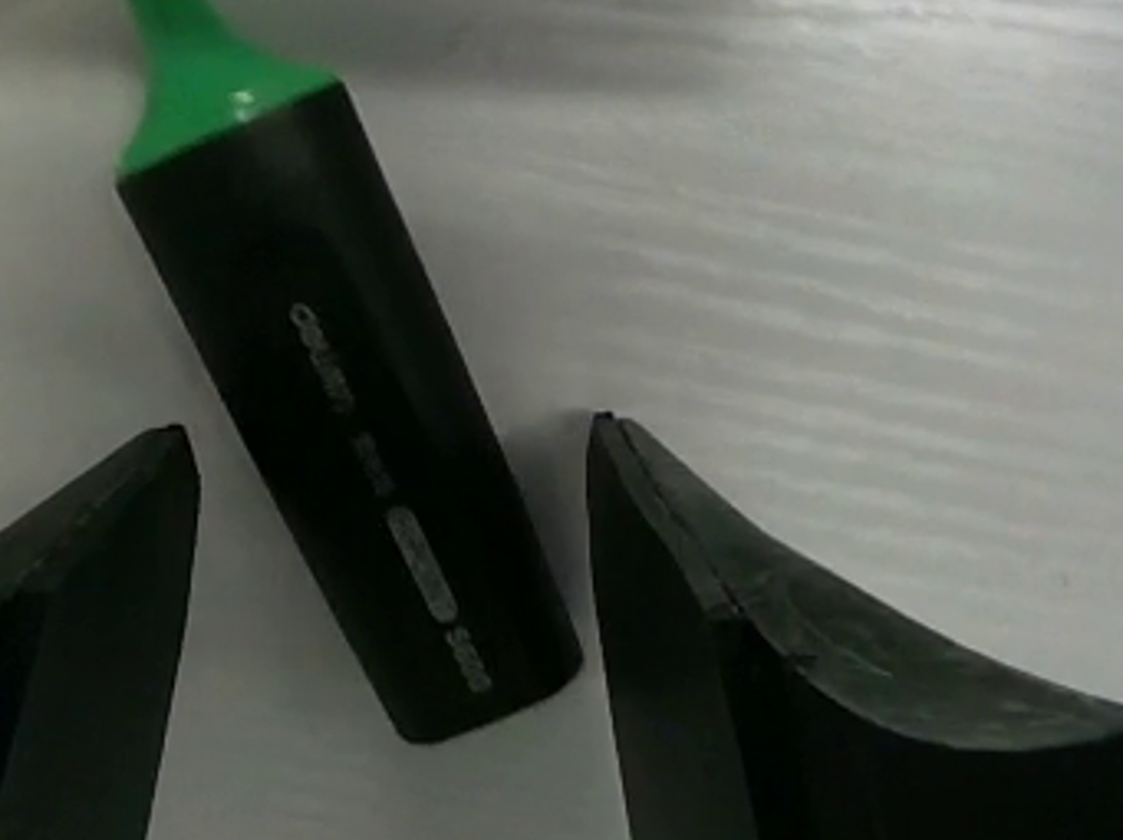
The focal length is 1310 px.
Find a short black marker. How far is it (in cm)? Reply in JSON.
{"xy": [347, 443], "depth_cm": 14.0}
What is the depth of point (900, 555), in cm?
15.4
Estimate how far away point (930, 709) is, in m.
0.069
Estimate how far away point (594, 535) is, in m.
0.139
